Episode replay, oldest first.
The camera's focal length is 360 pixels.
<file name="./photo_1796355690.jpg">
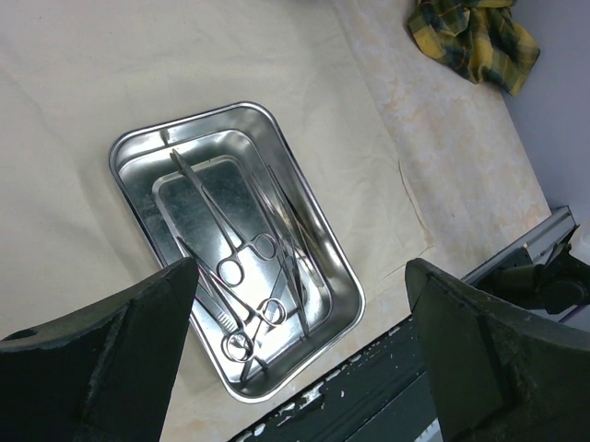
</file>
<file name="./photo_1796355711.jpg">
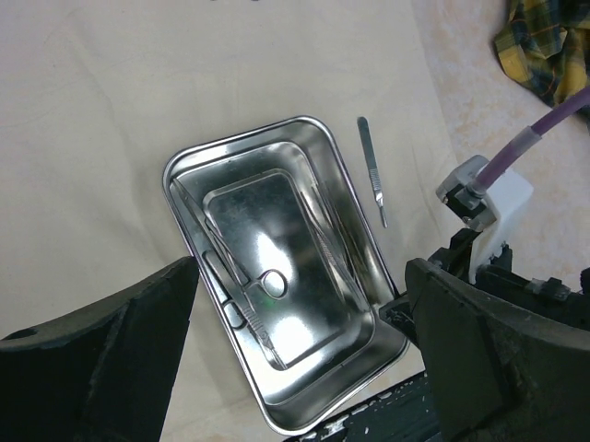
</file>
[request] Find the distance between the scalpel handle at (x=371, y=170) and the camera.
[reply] 39.8 centimetres.
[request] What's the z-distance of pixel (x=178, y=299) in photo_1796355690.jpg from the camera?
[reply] 12.8 centimetres.
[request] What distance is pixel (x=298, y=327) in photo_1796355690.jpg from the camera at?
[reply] 36.0 centimetres.
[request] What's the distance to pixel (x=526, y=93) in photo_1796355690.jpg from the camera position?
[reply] 71.3 centimetres.
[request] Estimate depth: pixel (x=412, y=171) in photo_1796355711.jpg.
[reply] 42.4 centimetres.
